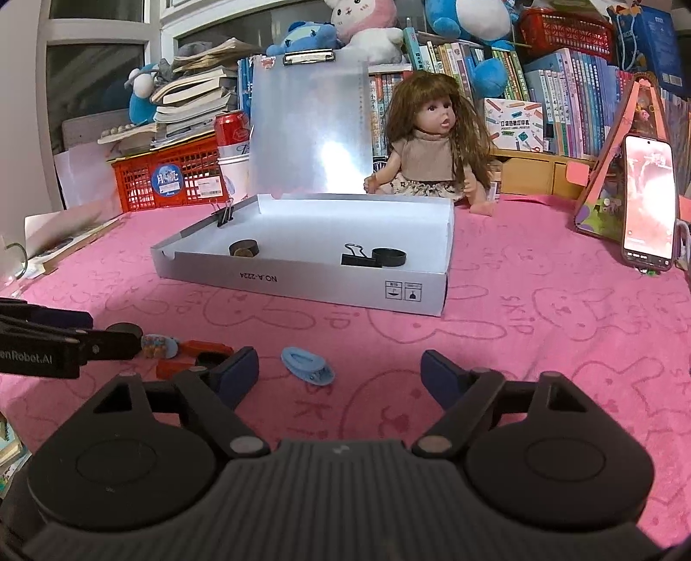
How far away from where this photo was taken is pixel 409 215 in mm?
427

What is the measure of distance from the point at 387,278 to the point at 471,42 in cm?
57.8

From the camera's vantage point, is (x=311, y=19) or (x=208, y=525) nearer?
(x=208, y=525)

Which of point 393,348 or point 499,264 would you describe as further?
point 499,264

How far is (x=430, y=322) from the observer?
228mm

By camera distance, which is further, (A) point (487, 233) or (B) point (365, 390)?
(A) point (487, 233)

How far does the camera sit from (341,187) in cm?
54.8

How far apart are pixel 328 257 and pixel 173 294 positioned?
0.163 meters

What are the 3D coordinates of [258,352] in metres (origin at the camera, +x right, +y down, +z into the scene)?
(-0.056, 0.053, 0.209)

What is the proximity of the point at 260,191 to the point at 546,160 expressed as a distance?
0.536 metres

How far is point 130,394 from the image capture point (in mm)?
68

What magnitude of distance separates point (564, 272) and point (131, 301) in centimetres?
44.8

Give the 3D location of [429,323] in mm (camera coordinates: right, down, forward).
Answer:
(64, 36, 227)

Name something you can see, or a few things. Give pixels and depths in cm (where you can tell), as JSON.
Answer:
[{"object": "light blue clip", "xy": [307, 366], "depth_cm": 18.2}, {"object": "black binder clip", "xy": [358, 257]}, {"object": "shallow white box", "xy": [301, 282], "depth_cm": 25.6}]

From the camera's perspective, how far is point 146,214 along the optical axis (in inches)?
25.18

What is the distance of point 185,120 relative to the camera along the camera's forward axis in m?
0.570

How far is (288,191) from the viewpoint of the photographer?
0.557 m

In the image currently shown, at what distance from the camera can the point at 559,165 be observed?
47.6 cm
